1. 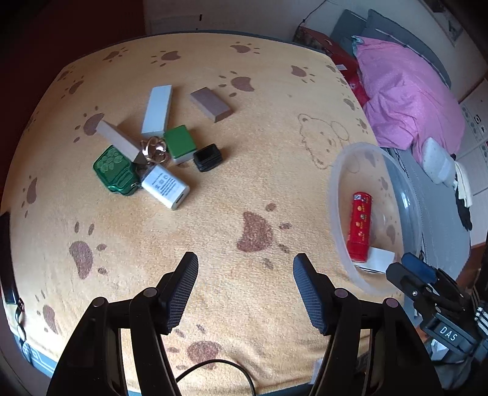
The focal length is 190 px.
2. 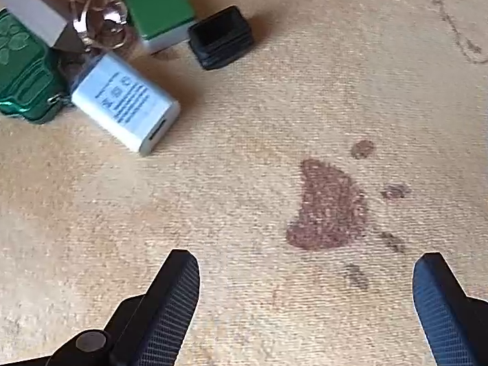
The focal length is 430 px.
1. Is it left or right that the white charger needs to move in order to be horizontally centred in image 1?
right
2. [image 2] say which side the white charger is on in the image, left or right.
left
